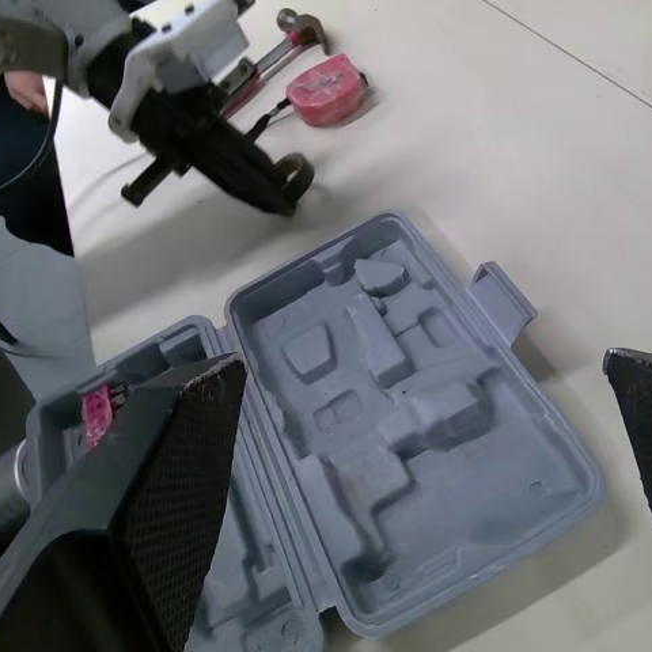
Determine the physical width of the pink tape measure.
Approximately 56 mm.
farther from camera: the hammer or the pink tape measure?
Probably the hammer.
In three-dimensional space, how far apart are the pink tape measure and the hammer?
It's about 106 mm.
